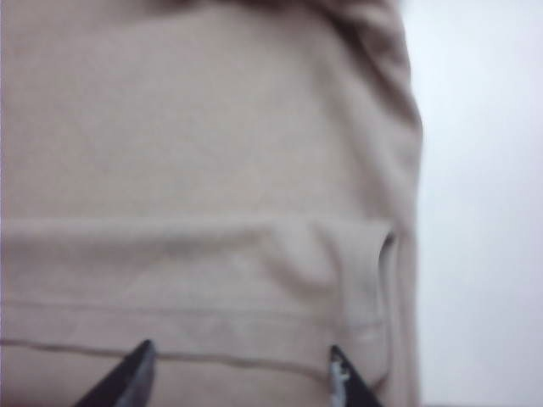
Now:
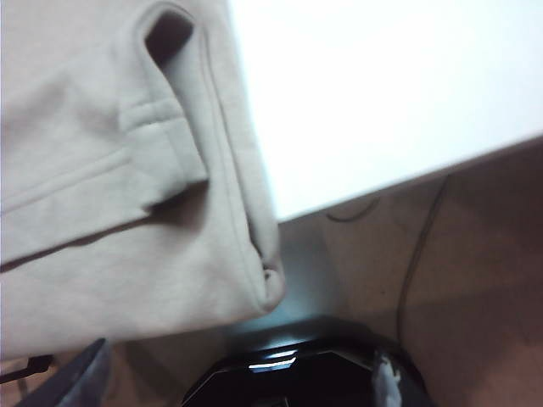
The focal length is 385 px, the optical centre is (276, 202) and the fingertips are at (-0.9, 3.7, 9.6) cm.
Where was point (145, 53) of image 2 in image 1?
[377, 277]
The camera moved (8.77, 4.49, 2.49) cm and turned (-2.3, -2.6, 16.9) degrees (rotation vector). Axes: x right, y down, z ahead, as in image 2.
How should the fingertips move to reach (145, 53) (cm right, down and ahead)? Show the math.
In image 1: (377, 277)
Lens distortion: small
Without the rotation = (377, 277) rotated by (2.3, 2.6, -16.9) degrees = (411, 227)
Parallax in x = 411 − 145 = 266 px
Pixels from centre = 411 − 276 = 135 px
Depth = (focal length × move right − pixels from centre × move ahead) / parallax = (385 × 8.77 − 135 × 2.49) / 266 = (3376.45 − 336.15) / 266 = 3040.3 / 266 = 11.4 cm
Right of the camera = (x − centre x) × depth / focal length = (145 − 276) × 11.4 / 385 = -3.9 cm
Down from the camera = (y − centre y) × depth / focal length = (53 − 202) × 11.4 / 385 = -4.4 cm
From the fingertips = (right, down, depth) − fingertips = (-3.9, -4.4, 11.4) − (-0.9, 3.7, 9.6) = (-3.0, -8.1, 1.8) cm
Between the fingers? no
